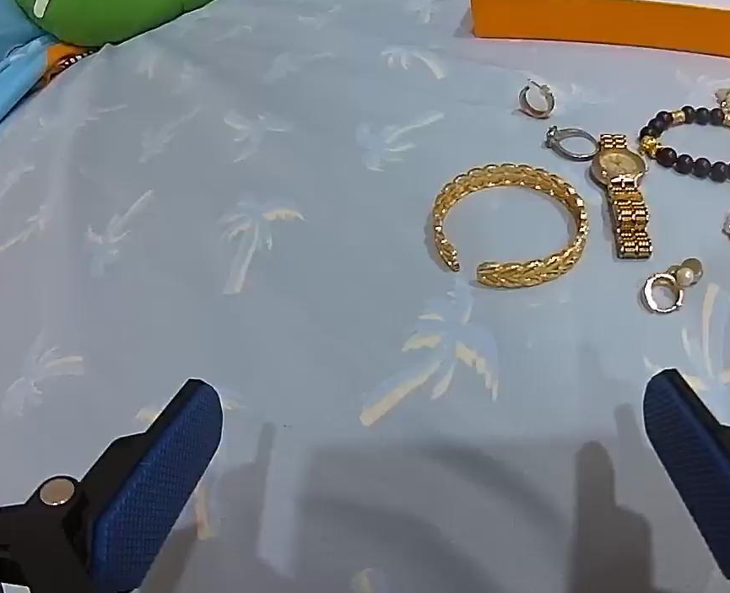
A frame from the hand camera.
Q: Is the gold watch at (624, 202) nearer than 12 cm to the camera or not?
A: No.
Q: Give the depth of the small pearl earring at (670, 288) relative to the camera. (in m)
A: 0.152 m.
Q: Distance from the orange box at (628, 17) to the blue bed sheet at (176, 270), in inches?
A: 10.8 in.
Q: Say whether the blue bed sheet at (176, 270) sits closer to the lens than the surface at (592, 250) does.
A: No.
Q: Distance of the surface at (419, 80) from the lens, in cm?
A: 27.3 cm.
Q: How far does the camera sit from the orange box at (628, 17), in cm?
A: 23.8 cm.
